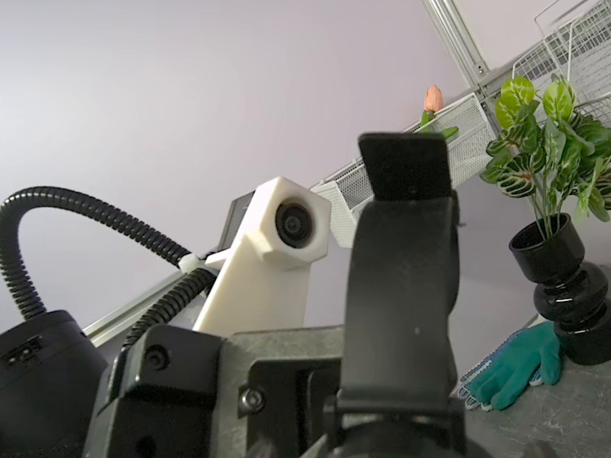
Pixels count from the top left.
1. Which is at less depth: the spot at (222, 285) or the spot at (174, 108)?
the spot at (222, 285)
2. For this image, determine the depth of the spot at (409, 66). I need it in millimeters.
~818 millimeters
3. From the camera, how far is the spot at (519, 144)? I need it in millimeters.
~494 millimeters
